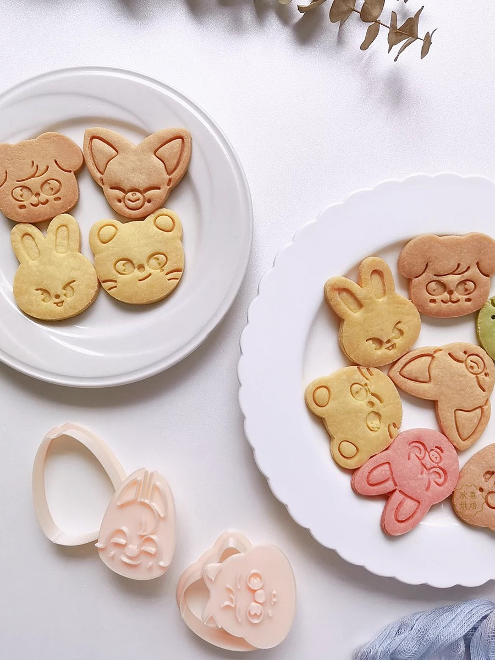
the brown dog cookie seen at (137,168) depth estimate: 461 millimeters
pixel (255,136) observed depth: 484 millimeters
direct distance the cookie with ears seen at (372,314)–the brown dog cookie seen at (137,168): 149 millimeters
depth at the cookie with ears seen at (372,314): 459 millimeters
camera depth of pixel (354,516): 464 millimeters
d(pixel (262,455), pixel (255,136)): 178 millimeters
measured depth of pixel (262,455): 458 millimeters
